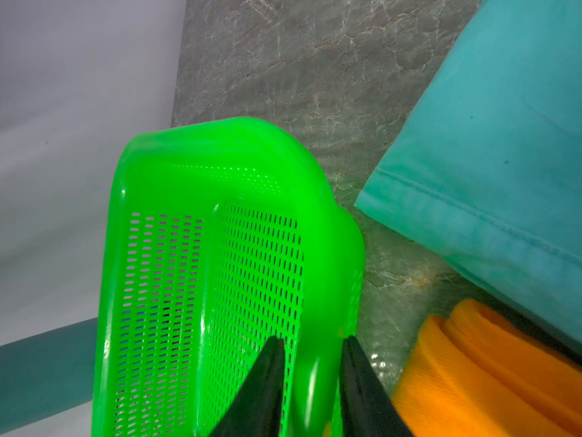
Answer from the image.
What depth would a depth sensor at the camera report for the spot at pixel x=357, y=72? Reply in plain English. In this image, the depth of the spot at pixel x=357, y=72 is roughly 17.1 centimeters.
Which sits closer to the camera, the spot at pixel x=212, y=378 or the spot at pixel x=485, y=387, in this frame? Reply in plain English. Looking at the spot at pixel x=212, y=378 and the spot at pixel x=485, y=387, what sits nearer the lens is the spot at pixel x=485, y=387.
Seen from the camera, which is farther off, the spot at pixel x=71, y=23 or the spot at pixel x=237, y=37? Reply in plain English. Measured from the camera, the farther of the spot at pixel x=71, y=23 and the spot at pixel x=237, y=37 is the spot at pixel x=71, y=23.
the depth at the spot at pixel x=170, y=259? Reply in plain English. The z-distance from the camera to the spot at pixel x=170, y=259 is 24.6 centimeters.
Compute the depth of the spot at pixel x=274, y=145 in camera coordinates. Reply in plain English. The z-distance from the camera to the spot at pixel x=274, y=145 is 9.2 centimeters.
